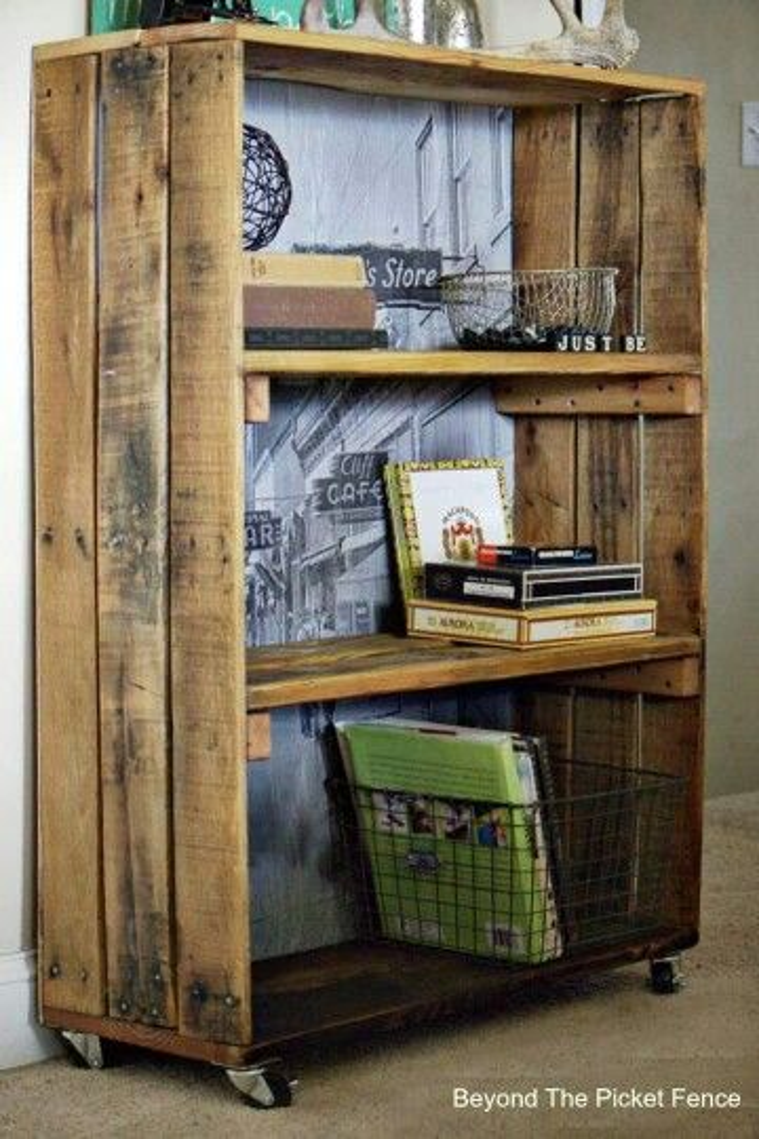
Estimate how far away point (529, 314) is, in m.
3.061
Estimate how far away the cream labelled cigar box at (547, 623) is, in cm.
303.4
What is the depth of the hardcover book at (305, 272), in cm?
274.8
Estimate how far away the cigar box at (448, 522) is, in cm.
318.6
